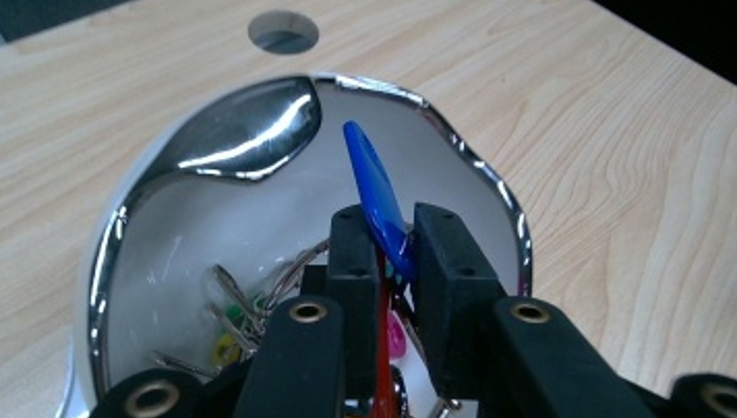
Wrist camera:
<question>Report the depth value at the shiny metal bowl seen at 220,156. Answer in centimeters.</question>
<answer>The shiny metal bowl seen at 220,156 sits about 10.3 cm away.</answer>
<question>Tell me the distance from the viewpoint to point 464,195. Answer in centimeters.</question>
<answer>15.9 cm or so.</answer>
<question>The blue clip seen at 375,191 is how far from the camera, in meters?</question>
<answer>It's about 0.108 m away.</answer>
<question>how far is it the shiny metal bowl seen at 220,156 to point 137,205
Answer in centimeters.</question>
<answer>They're about 2.2 cm apart.</answer>
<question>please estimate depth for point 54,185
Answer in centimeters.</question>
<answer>Point 54,185 sits about 22.1 cm away.</answer>
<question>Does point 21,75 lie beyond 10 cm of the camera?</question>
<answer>Yes</answer>
